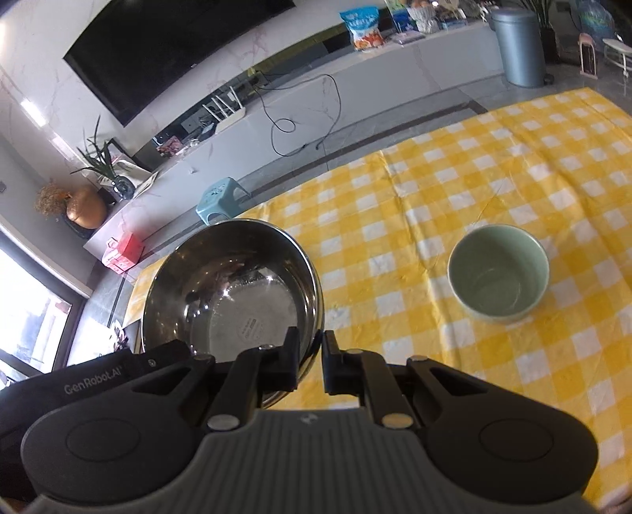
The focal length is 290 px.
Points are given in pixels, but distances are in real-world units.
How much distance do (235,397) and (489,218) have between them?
344 millimetres

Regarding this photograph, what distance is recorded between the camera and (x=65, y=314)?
75.32 inches

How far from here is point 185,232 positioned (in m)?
1.593

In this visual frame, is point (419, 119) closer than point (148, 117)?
Yes

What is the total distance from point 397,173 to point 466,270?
0.223 meters

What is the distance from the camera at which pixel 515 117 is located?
367 mm

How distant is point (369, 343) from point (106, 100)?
188.6 centimetres

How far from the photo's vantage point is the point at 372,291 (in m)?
0.334

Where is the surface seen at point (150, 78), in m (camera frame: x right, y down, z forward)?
(-0.880, -1.027, 1.199)

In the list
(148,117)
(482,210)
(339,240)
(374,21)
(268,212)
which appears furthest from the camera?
(148,117)

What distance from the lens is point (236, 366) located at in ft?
0.274

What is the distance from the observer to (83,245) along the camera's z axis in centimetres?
190.0

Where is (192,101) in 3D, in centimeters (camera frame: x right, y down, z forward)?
(-69.5, -96.5, 143.4)

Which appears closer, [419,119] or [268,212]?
[268,212]

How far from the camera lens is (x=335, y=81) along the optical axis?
1.209 metres

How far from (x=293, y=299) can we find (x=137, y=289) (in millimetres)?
623

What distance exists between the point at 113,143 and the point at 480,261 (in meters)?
2.119

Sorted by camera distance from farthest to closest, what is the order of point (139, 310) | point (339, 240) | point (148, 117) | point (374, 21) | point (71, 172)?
point (71, 172) → point (148, 117) → point (374, 21) → point (139, 310) → point (339, 240)

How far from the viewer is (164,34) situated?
1.019m

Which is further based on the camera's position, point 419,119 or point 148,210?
point 148,210

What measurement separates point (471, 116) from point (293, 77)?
942 mm

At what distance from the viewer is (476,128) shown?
397mm

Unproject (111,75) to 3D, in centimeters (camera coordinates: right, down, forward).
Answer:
(-112.3, -107.3, 111.0)
